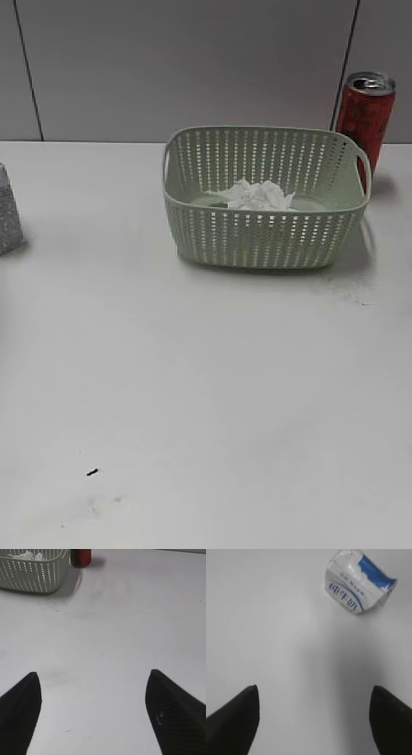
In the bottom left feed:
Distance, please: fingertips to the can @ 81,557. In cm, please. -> 43.6
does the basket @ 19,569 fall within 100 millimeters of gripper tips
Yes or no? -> No
